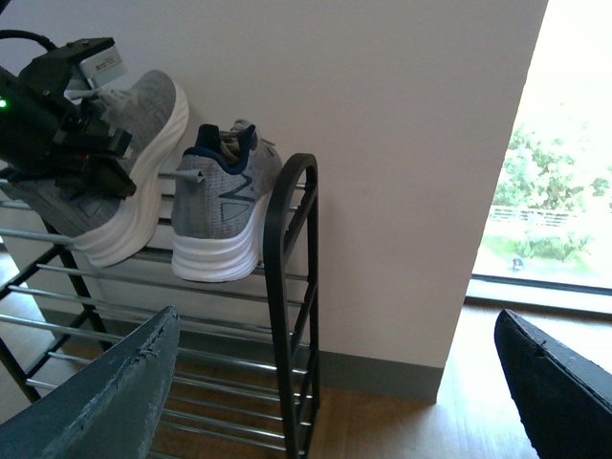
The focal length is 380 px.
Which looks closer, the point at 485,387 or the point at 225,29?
the point at 225,29

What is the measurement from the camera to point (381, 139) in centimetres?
51.2

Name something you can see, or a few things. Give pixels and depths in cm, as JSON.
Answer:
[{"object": "white label", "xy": [107, 62], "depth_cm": 32.4}]

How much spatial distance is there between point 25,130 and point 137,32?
29.6 centimetres

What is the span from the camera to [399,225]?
0.582 metres

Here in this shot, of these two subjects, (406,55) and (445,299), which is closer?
(406,55)

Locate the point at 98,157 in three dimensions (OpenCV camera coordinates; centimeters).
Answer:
(-16.4, -6.1, 30.0)

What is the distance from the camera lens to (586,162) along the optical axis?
102.1cm

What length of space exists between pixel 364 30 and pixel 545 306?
3.340 feet

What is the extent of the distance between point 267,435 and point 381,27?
2.418ft

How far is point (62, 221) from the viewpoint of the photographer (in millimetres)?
336

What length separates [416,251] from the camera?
0.606 meters

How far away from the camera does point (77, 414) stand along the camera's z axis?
0.062 metres

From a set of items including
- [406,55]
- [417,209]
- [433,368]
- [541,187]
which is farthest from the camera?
[541,187]

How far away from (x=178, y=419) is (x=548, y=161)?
1139 mm

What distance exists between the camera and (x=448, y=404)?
828 mm

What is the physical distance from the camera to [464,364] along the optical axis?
920mm

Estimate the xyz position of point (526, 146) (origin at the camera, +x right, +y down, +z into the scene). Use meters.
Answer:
(0.601, -0.239, 1.032)
